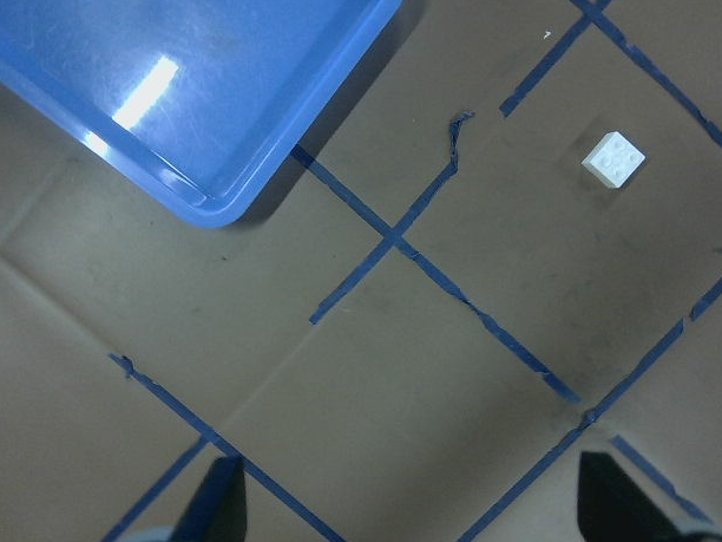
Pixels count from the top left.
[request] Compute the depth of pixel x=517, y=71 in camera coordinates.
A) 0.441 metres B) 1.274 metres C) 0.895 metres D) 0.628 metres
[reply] A
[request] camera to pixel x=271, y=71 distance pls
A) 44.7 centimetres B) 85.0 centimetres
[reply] A
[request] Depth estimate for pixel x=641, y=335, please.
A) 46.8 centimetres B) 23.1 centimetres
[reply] A
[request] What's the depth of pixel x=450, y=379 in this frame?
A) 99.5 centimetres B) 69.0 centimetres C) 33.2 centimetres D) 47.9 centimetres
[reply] D
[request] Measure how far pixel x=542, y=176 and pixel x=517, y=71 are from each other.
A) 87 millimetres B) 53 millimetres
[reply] A
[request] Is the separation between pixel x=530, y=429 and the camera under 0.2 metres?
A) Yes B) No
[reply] B
